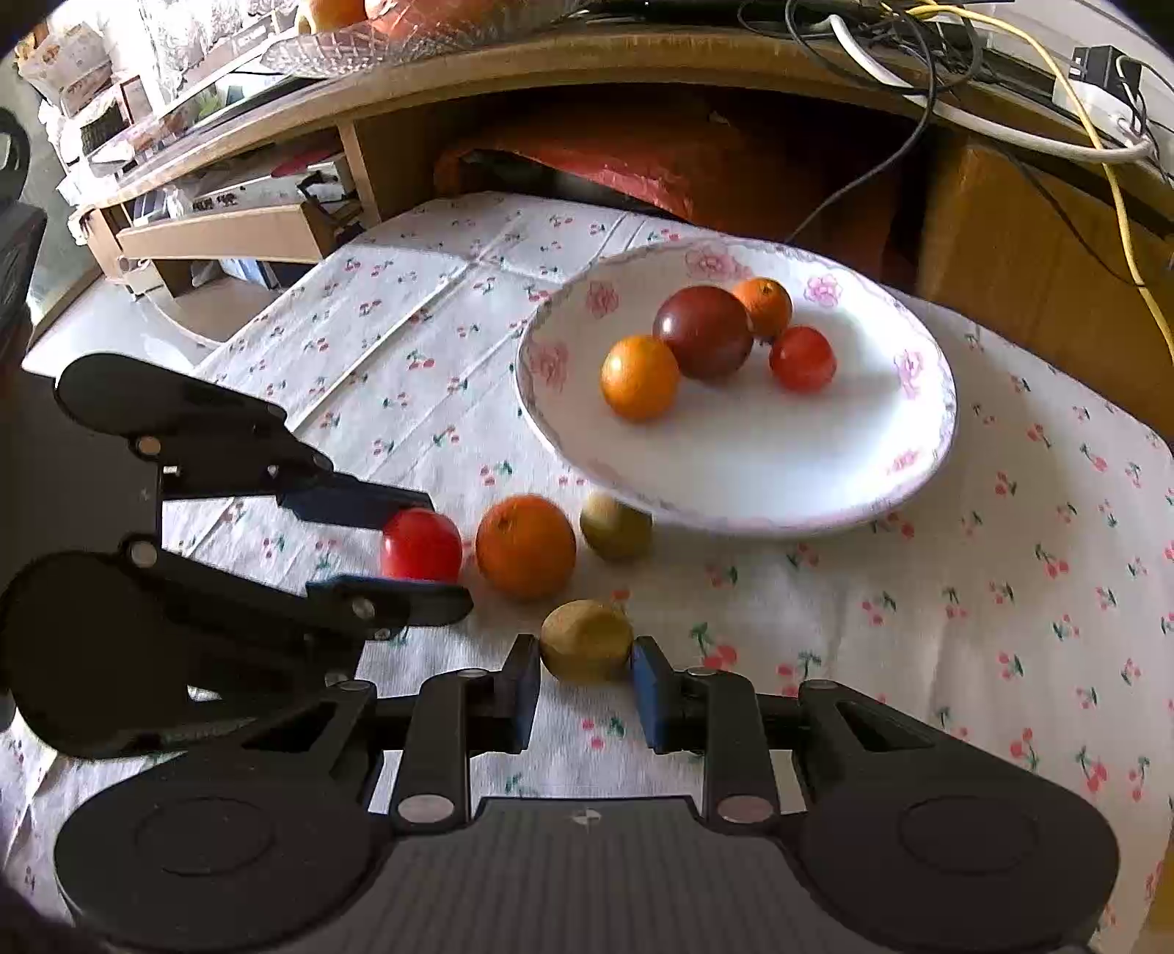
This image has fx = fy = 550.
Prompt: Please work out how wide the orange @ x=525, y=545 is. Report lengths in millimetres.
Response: About 34 millimetres.

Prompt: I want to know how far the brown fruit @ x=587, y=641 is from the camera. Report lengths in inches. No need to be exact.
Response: About 6 inches.

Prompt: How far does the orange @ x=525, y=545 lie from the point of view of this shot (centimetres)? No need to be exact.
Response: About 17 centimetres.

